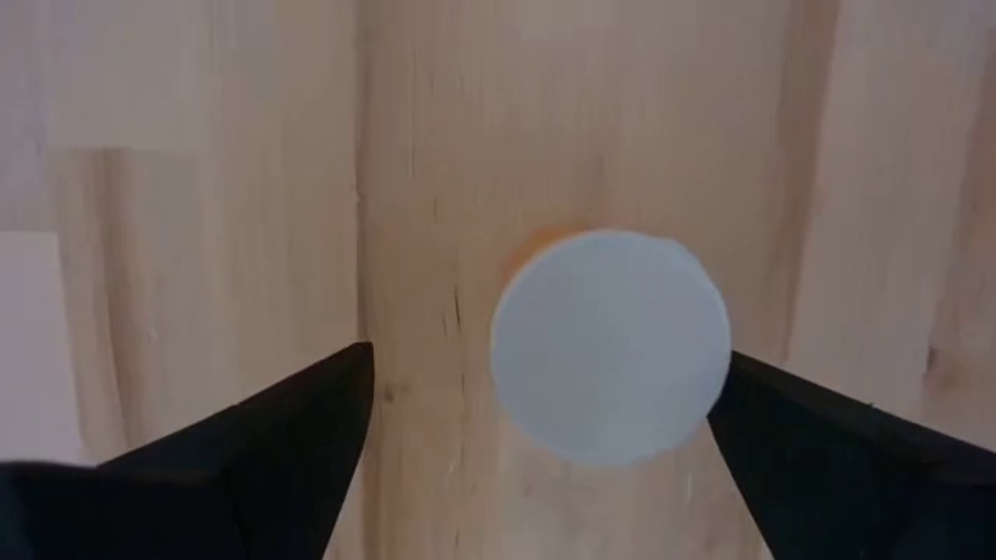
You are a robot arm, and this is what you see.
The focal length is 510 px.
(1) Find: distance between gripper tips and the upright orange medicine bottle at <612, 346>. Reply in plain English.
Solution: The gap between the jaw tips and the upright orange medicine bottle at <612, 346> is about 0.8in.
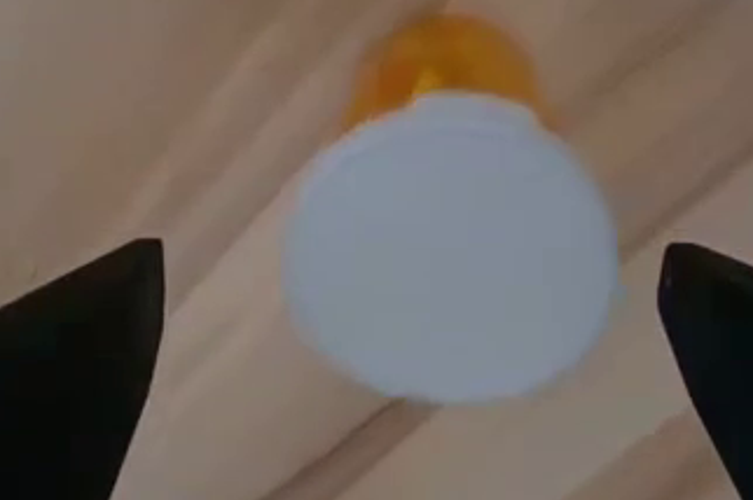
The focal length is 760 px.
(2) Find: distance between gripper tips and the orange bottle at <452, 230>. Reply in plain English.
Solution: The gap between the jaw tips and the orange bottle at <452, 230> is about 0.5in.
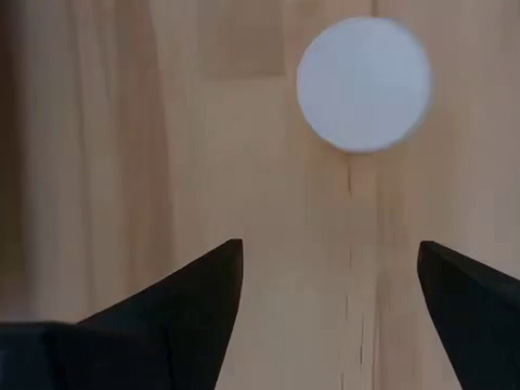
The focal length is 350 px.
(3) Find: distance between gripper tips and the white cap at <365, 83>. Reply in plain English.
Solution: The gap between the jaw tips and the white cap at <365, 83> is about 2.2in.
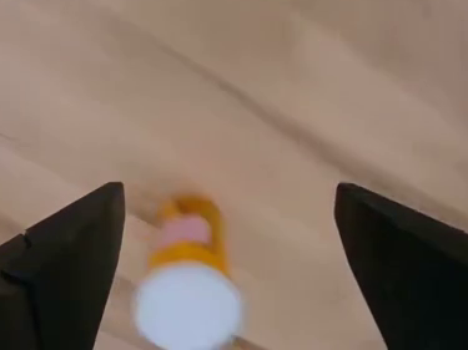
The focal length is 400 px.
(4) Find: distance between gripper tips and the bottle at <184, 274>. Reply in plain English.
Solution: The gap between the jaw tips and the bottle at <184, 274> is about 2.7in.
